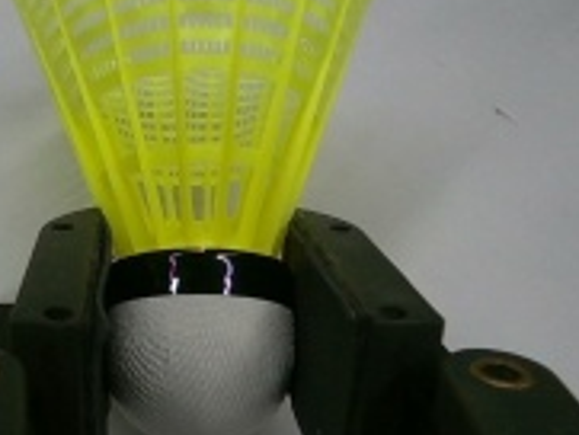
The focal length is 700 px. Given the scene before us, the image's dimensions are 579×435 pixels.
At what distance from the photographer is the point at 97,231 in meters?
0.09

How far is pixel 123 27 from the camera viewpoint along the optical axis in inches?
3.22

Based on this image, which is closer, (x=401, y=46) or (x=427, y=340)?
(x=427, y=340)

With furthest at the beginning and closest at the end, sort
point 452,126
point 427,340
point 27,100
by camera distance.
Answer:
point 452,126 → point 27,100 → point 427,340

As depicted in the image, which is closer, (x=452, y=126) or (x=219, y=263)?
(x=219, y=263)

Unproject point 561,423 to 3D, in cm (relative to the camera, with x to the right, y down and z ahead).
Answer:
(2.4, 1.9, 6.6)

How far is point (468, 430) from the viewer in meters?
0.07

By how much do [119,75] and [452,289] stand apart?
0.08 m

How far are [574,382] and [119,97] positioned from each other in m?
0.10

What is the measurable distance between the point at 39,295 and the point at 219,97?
3.2 cm

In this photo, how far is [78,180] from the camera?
0.13 m

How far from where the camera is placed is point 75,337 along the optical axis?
0.230 ft

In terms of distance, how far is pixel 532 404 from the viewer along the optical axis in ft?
0.22

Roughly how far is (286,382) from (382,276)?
1.8 cm

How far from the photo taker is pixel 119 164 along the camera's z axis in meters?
0.08

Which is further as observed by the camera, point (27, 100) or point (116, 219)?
point (27, 100)

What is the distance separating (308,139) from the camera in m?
0.09

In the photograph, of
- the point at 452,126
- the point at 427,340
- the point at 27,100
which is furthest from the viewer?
the point at 452,126

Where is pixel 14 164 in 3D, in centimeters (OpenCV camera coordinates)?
(-5.5, -1.1, 13.2)

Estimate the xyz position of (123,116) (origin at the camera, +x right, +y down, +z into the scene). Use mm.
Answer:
(-20, -12, 83)

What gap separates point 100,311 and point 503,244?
96 mm

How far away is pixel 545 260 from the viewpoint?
0.15 meters
